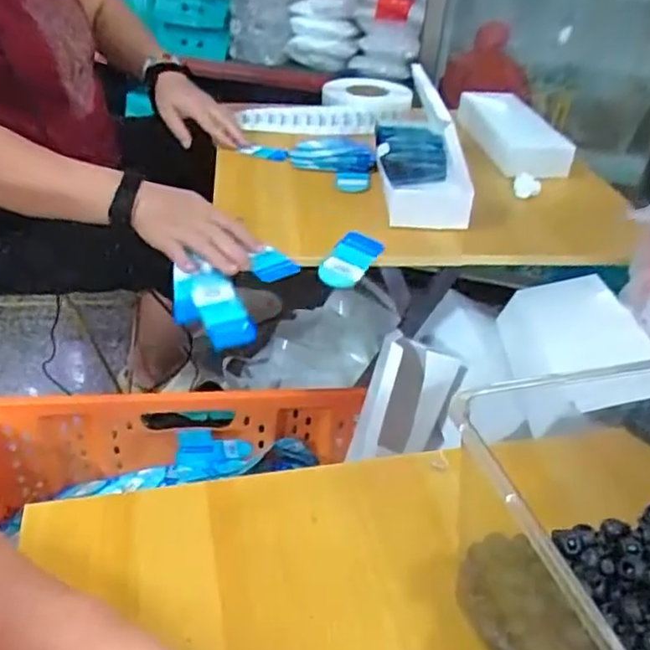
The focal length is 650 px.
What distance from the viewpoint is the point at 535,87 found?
1.622 m

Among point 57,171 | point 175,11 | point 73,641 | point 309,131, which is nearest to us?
point 73,641

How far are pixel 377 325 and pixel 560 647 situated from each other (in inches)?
35.95

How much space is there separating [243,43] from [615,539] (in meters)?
1.591

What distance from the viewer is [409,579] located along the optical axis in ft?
1.327

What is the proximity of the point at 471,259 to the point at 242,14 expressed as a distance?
1.157m

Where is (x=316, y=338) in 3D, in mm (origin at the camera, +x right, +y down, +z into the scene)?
(-18, 28, 1294)

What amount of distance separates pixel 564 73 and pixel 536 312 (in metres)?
1.056

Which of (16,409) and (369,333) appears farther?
(369,333)

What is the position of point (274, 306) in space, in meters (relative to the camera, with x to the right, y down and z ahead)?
(-0.124, -0.044, 1.581)

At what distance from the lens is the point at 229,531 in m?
0.429

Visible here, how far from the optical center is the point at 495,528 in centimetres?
39.4

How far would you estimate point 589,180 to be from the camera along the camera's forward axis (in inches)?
36.28

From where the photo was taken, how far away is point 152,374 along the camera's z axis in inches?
47.97

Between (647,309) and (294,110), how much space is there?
0.647 m

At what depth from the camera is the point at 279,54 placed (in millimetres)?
1561

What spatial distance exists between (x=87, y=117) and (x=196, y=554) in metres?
0.708

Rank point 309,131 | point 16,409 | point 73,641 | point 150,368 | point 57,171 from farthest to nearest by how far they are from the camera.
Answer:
point 150,368 > point 309,131 > point 16,409 > point 57,171 > point 73,641

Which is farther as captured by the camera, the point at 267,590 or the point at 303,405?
the point at 303,405

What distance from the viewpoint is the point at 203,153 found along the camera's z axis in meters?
1.033

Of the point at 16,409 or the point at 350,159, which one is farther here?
the point at 350,159

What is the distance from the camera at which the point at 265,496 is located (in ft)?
1.463

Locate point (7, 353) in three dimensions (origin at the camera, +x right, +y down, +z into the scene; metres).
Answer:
(-0.676, 0.062, 1.373)
